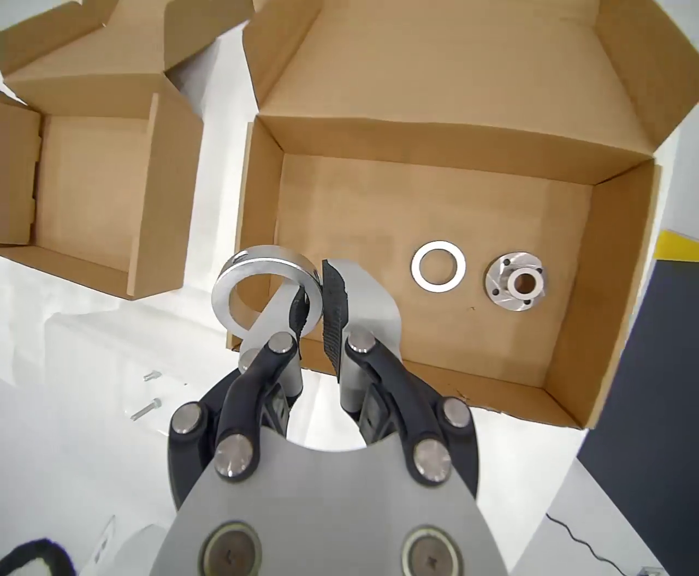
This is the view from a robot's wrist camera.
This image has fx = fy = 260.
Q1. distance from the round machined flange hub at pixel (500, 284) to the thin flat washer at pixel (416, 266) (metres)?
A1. 0.082

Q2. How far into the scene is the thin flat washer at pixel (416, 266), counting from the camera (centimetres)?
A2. 26.1

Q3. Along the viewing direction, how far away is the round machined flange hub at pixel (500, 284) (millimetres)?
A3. 246

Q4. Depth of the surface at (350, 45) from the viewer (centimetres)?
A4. 24.5

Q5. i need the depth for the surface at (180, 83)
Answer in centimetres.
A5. 31.4

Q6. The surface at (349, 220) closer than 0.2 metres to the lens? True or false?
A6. false

